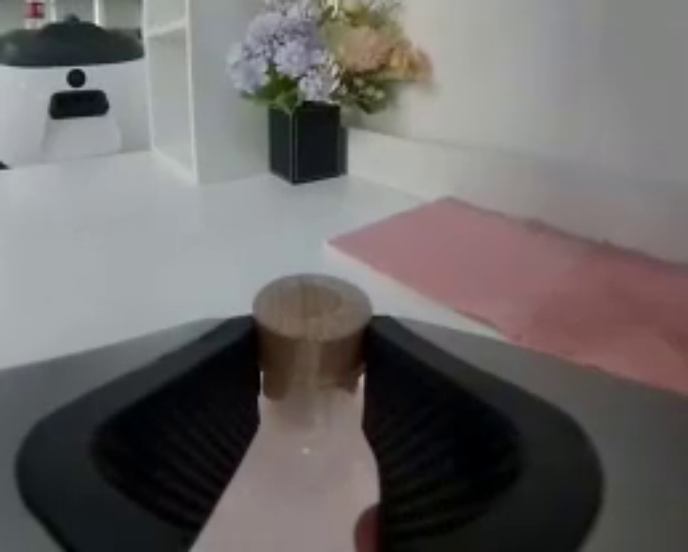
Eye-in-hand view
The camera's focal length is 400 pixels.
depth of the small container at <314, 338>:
103 mm
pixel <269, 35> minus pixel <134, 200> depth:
-108 mm
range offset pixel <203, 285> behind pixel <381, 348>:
241 mm
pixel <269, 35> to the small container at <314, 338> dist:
430 mm
